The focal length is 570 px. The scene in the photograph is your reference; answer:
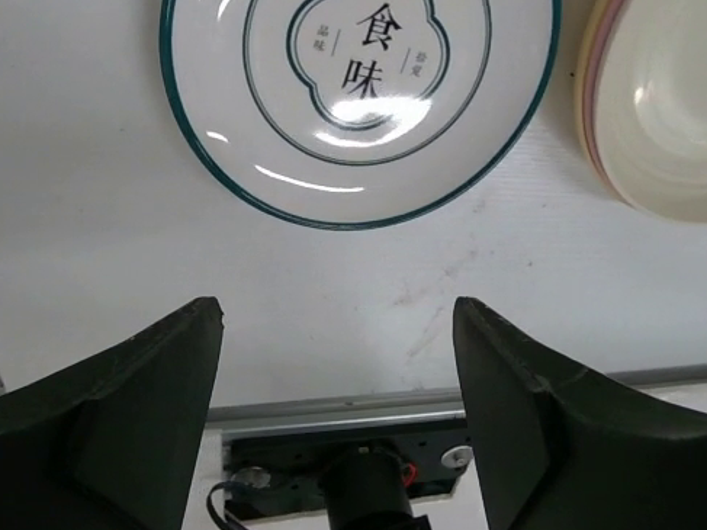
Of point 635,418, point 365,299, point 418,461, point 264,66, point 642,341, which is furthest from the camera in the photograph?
point 418,461

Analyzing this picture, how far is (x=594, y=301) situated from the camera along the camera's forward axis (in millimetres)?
408

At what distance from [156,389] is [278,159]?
7.90 inches

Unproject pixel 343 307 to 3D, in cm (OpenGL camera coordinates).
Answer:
(-0.6, -2.7, -36.2)

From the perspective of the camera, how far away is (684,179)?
32.3 centimetres

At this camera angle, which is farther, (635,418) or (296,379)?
(296,379)

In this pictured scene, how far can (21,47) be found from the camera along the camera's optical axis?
23.6cm

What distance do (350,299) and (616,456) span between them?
30.6 cm

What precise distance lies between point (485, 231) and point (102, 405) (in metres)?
0.292

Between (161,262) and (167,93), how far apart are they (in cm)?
10.4

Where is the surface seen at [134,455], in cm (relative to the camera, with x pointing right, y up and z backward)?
(-3.6, -3.2, -9.5)

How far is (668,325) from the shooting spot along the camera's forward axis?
444 millimetres

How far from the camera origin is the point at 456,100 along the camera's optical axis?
0.288 meters

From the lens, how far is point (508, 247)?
359 mm

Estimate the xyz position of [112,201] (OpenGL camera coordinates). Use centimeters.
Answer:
(-12.3, 3.3, -28.7)

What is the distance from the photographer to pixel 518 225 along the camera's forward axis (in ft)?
1.148

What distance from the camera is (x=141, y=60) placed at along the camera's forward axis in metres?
0.248

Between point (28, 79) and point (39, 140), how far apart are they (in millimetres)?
29

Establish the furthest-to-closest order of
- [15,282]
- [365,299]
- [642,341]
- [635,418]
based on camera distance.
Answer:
[642,341] → [365,299] → [15,282] → [635,418]

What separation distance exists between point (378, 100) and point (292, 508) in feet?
1.164

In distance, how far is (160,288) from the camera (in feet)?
1.069

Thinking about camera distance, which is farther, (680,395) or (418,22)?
(680,395)
